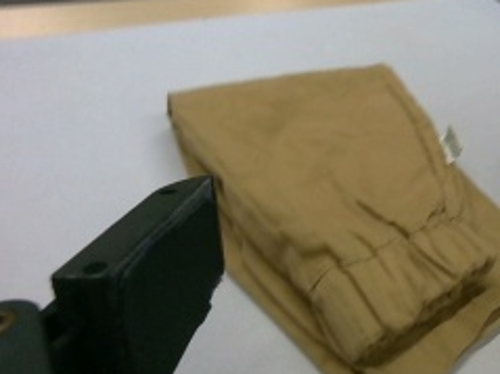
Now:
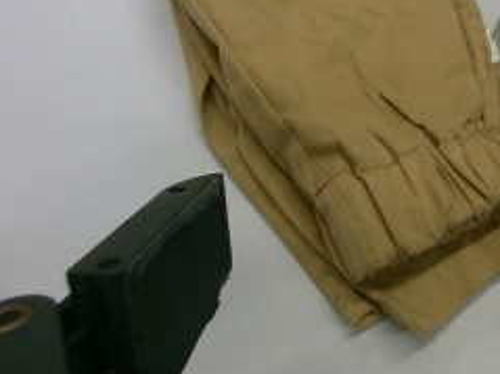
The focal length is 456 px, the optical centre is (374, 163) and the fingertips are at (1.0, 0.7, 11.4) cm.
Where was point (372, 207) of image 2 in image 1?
[358, 295]
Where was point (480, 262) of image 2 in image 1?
[457, 332]
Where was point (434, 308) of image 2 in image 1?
out of view
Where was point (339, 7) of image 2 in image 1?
[316, 134]
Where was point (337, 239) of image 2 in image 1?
[333, 326]
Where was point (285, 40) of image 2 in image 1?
[275, 167]
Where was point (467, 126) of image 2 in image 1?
[431, 218]
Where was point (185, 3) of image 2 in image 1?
[192, 148]
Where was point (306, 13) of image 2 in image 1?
[290, 143]
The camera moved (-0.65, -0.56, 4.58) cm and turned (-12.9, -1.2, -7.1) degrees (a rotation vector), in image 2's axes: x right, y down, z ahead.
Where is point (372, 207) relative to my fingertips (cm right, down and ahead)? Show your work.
In image 1: (358, 295)
Lens distortion: small
With the camera's turn undone = (358, 295) rotated by (12.9, 1.2, 7.1) degrees = (359, 187)
Shift in y = 187 − 207 = -20 px
Pixels from centre = 187 − 163 = 24 px
Depth = (focal length × move down − pixels from centre × move ahead) ÷ shift = (456 × (-0.56) − 24 × 4.58) ÷ (-20) = (-255.36 − 109.92) ÷ (-20) = -365.28 ÷ (-20) = 18.3 cm
Right of the camera = (x − centre x) × depth ÷ focal length = (372 − 374) × 18.3 ÷ 456 = -0.1 cm
Down from the camera = (y − centre y) × depth ÷ focal length = (207 − 163) × 18.3 ÷ 456 = 1.8 cm
From the fingertips = (right, down, depth) − fingertips = (-0.1, 1.8, 18.3) − (1.0, 0.7, 11.4) = (-1.1, 1.1, 6.9) cm
Between the fingers? no
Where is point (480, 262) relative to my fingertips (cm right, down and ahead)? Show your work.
In image 1: (457, 332)
Lens distortion: small
With the camera's turn undone = (457, 332) rotated by (12.9, 1.2, 7.1) degrees = (448, 232)
Shift in x = 448 − 480 = -32 px
Pixels from centre = 448 − 374 = 74 px
Depth = (focal length × move right − pixels from centre × move ahead) ÷ shift = (456 × (-0.65) − 74 × 4.58) ÷ (-32) = (-296.4 − 338.92) ÷ (-32) = -635.32 ÷ (-32) = 19.9 cm
Right of the camera = (x − centre x) × depth ÷ focal length = (480 − 374) × 19.9 ÷ 456 = 4.6 cm
Down from the camera = (y − centre y) × depth ÷ focal length = (262 − 163) × 19.9 ÷ 456 = 4.3 cm
From the fingertips = (right, down, depth) − fingertips = (4.6, 4.3, 19.9) − (1.0, 0.7, 11.4) = (3.6, 3.6, 8.5) cm
Between the fingers? no
